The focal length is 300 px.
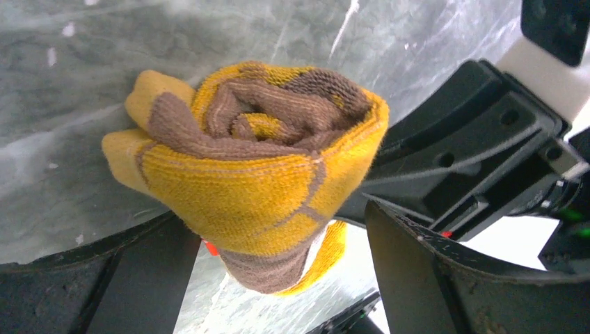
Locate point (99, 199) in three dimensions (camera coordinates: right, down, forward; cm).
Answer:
(-7.5, 1.2, 11.4)

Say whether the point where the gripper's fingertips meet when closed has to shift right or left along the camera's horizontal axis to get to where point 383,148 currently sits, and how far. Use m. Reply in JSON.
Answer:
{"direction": "right", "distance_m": 0.056}

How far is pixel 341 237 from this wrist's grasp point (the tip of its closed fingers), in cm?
6.1

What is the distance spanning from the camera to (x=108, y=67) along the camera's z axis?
0.306ft

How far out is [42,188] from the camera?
9.9 cm

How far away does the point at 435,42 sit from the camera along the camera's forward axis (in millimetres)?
222

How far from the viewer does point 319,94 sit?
10.3cm

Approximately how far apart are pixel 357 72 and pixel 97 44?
134 mm

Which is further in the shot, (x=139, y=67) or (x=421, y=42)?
(x=421, y=42)

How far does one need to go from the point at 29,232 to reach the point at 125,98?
5.8cm

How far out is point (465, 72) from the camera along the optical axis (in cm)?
15.7

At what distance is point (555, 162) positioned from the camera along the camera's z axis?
134 millimetres

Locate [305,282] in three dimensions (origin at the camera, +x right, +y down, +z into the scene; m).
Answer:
(0.006, 0.066, 0.175)

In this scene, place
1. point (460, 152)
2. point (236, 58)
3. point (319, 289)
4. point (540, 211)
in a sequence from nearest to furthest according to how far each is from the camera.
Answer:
point (236, 58) → point (460, 152) → point (540, 211) → point (319, 289)

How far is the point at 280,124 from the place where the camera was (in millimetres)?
104

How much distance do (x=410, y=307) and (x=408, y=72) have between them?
6.98 inches

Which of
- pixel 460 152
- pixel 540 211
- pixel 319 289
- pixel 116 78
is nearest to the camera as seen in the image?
pixel 116 78

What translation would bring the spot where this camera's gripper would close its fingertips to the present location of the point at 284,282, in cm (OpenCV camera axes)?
(0.1, 4.1, 0.5)

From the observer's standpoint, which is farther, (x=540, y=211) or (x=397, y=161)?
(x=540, y=211)

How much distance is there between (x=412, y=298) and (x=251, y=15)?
0.114 meters

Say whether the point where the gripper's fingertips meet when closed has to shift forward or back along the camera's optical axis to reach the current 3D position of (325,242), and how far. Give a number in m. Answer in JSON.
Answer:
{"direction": "forward", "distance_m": 0.031}

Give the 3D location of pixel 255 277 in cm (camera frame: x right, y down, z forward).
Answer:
(-1.7, 4.9, 13.5)

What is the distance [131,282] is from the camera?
86 mm

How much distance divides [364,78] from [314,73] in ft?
0.307

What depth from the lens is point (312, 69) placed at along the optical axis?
10.5 cm

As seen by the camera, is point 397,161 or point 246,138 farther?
point 397,161

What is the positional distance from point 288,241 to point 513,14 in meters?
0.345
